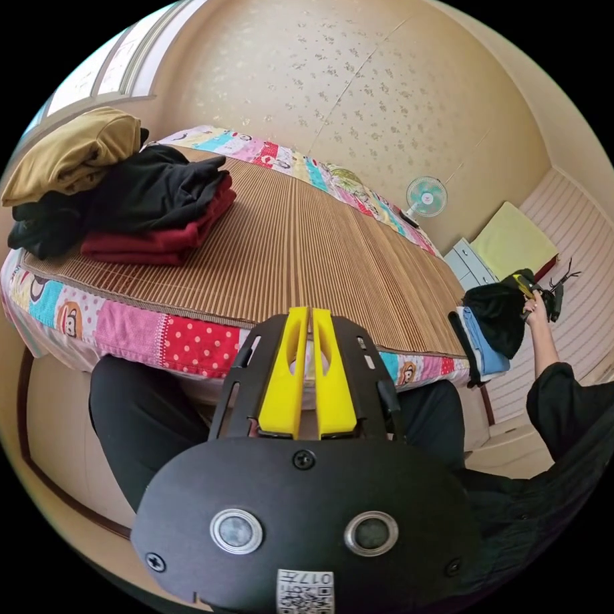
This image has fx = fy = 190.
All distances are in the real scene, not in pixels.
Euclidean the spot at <164, 416>–the spot at <433, 254>:
180.0cm.
how much farther the spot at <429, 445> is than the spot at <190, 383>:
6.7cm.
sensor-to-spot at <307, 276> distance:
47.6cm.
nearest pick (the spot at <323, 237>, the spot at <433, 254>):
The spot at <323, 237>.
farthest of the spot at <164, 416> and the spot at <432, 212>:
The spot at <432, 212>.
the spot at <190, 383> to the spot at <432, 212> straight line:
218.5cm.
estimated 3D distance, the spot at <429, 445> to the spot at <323, 237>:
75.1cm.
